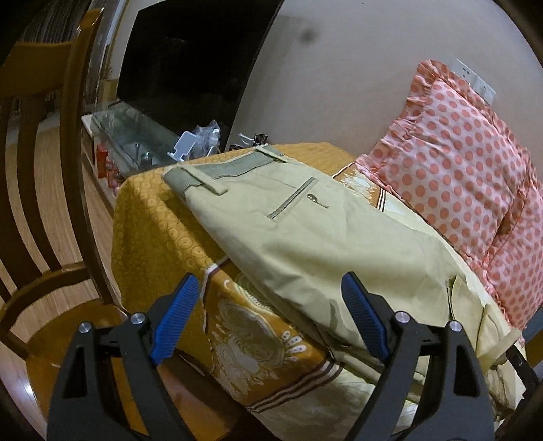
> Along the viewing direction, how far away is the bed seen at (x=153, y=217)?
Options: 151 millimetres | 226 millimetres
151 millimetres
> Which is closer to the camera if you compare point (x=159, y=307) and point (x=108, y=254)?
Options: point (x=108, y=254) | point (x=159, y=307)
point (x=159, y=307)
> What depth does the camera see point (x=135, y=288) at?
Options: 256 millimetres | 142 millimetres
256 millimetres
